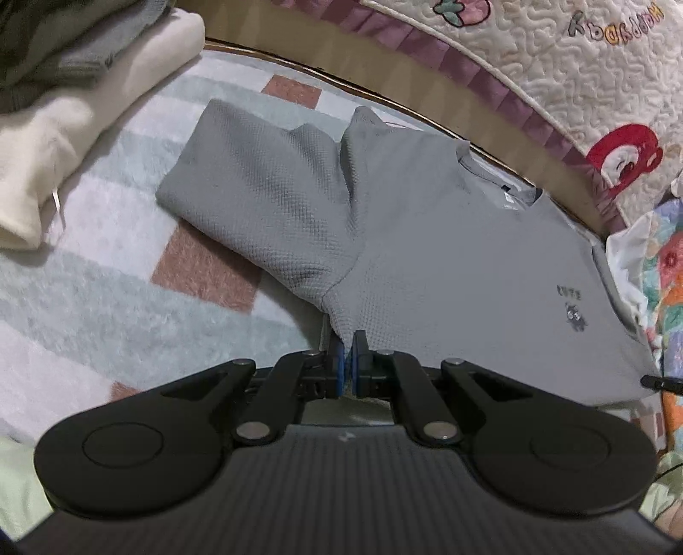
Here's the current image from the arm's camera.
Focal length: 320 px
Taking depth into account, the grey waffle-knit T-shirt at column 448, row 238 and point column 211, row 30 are 18 inches apart.
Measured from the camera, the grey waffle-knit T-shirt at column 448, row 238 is 11 inches away.
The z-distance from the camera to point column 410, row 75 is 16 inches.
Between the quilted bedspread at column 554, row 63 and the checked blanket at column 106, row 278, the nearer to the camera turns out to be the checked blanket.
